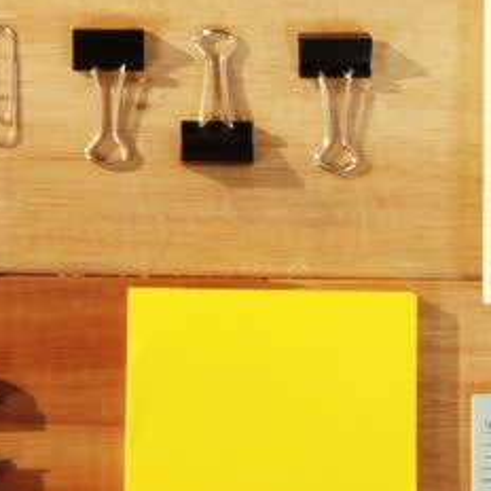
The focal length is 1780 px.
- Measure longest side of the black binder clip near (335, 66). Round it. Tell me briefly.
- I make the black binder clip near (335, 66) about 4cm.
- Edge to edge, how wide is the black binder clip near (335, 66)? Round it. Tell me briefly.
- Approximately 2cm.
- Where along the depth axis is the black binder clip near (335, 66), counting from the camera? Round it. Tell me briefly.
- 47cm.
